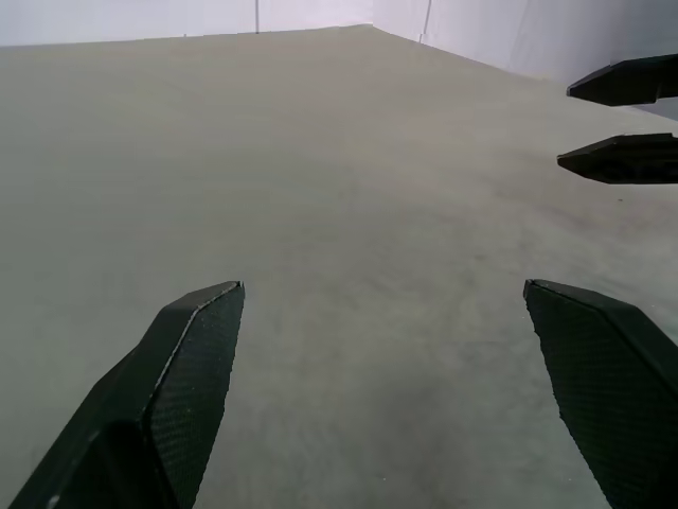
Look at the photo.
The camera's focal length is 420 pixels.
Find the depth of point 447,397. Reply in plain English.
Approximately 15.2 centimetres.
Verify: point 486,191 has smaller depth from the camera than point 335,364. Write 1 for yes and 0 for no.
0
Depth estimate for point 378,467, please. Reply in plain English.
Roughly 12.8 centimetres from the viewpoint.
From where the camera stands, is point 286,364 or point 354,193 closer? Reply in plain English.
Point 286,364 sits closer.
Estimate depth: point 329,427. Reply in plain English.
Looks like 13.8 centimetres.
